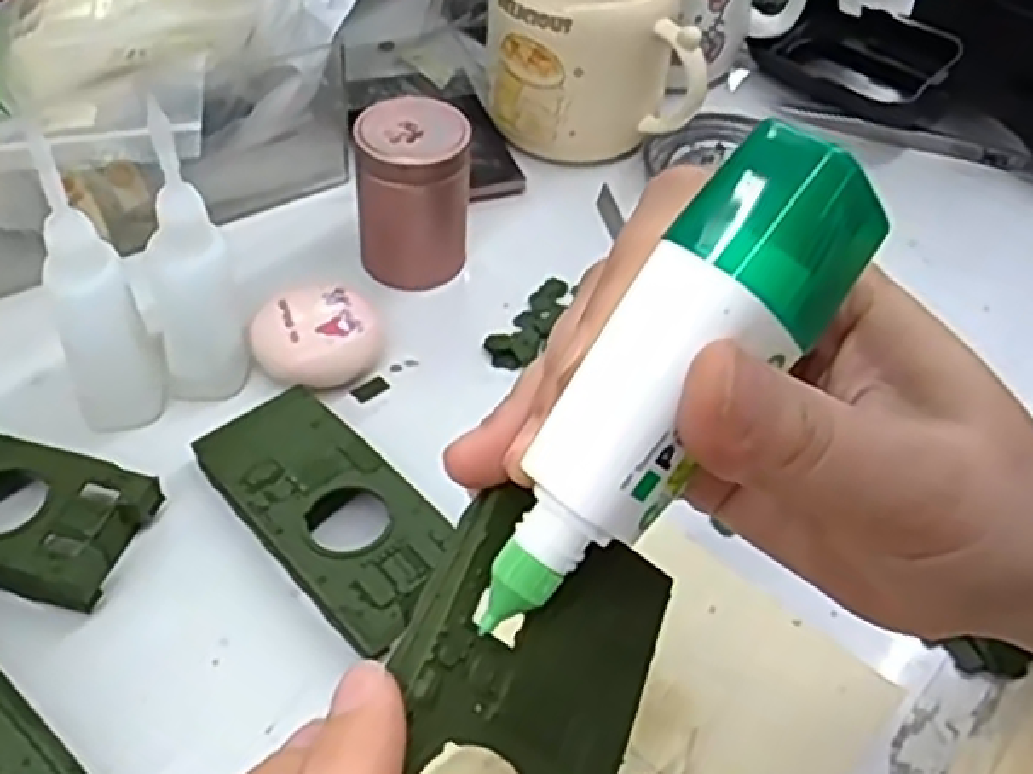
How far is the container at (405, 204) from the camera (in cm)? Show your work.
Edge pixels: (413, 95), (413, 291)
Actual size: about 8.0 cm
Apparent size = 291 - 95 = 196 px
Focal length: about 1040 px
Depth = focal length * actual size / apparent size = 1040 * 8.0 / 196 = 42.4 cm
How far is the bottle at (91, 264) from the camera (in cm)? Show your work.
Edge pixels: (33, 126), (124, 429)
Actual size: about 10.5 cm
Apparent size = sqrt((124 - 33)^2 + (429 - 126)^2) = 316 px
Depth = focal length * actual size / apparent size = 1040 * 10.5 / 316 = 34.6 cm
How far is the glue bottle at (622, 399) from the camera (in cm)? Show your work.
Edge pixels: (815, 135), (483, 634)
Actual size: about 10.4 cm
Apparent size = sqrt((815 - 483)^2 + (634 - 135)^2) = 599 px
Depth = focal length * actual size / apparent size = 1040 * 10.4 / 599 = 18.1 cm
